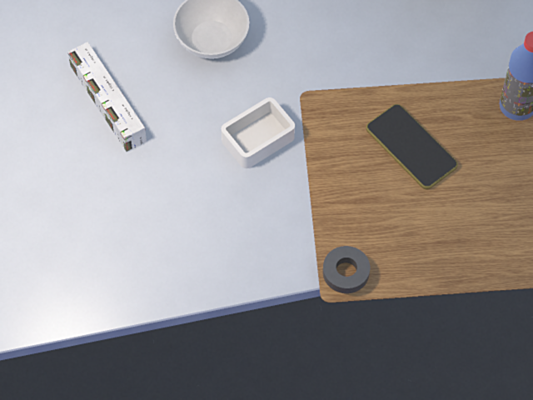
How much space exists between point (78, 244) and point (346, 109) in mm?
477

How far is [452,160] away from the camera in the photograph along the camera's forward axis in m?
2.548

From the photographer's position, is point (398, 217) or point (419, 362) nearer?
point (398, 217)

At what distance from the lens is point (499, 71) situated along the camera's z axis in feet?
8.654

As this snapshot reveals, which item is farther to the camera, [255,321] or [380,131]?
[255,321]

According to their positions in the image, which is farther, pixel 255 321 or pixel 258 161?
pixel 255 321

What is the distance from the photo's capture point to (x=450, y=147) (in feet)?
8.427

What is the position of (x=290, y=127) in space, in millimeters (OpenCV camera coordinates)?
(37, -112, 2544)

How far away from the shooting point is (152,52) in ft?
8.704

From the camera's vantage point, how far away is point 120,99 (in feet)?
8.392

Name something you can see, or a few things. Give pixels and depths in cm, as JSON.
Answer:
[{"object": "tray", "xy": [257, 132], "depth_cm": 257.8}]

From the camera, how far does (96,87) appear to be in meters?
2.568

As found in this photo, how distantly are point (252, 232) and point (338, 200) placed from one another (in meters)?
0.143

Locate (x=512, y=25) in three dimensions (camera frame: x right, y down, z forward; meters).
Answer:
(0.404, -0.286, 2.680)

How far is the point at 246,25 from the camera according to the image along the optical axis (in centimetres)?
262.6

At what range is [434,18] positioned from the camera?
268.6 centimetres

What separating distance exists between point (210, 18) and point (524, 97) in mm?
530

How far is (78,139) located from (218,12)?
31.9cm
